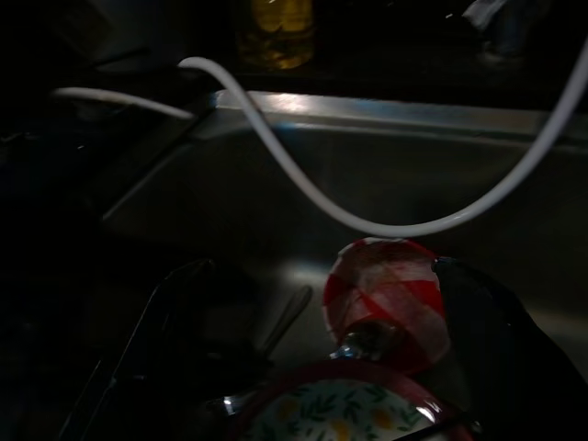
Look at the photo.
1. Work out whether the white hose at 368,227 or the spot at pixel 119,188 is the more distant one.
the white hose at 368,227
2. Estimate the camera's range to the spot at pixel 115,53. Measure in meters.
0.332 m
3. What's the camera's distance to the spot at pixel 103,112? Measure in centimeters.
29.0 cm
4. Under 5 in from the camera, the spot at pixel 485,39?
no
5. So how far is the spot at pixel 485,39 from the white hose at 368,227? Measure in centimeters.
17.9 cm
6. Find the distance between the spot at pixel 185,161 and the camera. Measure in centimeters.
31.1 cm
